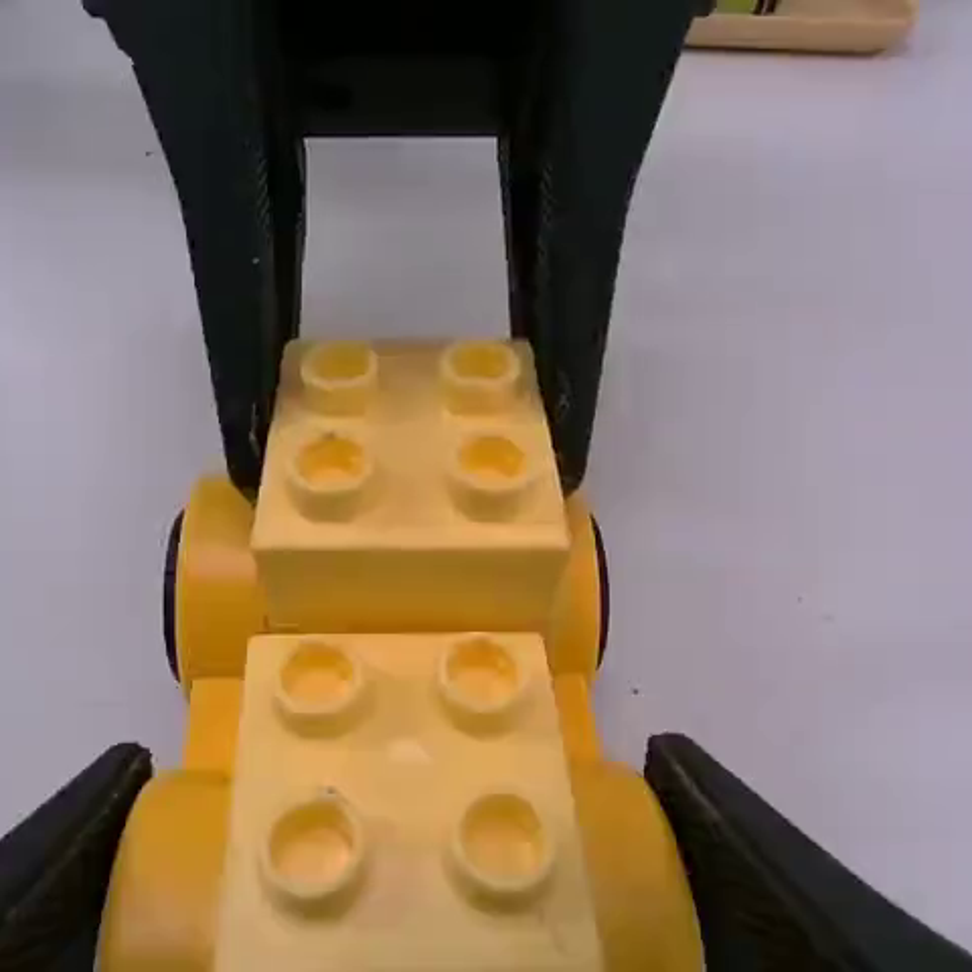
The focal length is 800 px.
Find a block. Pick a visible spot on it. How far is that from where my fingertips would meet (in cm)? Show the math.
Where the fingertips would meet: pixel (409, 786), depth ≈ 9.5 cm
Block: pixel (408, 839), depth ≈ 7.0 cm
Forward = object depth - fingertip depth = 7.0 - 9.5 = -2.5 cm
Right of the fingertips ≈ 0.0 cm
Down from the fingertips ≈ -0.4 cm
Total distance = √(forward² + right² + down²) = √((-2.5)² + 0.0² + (-0.4)²) = 2.5 cm
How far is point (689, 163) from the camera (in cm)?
27.2
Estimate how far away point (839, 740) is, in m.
0.121
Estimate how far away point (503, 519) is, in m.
0.085
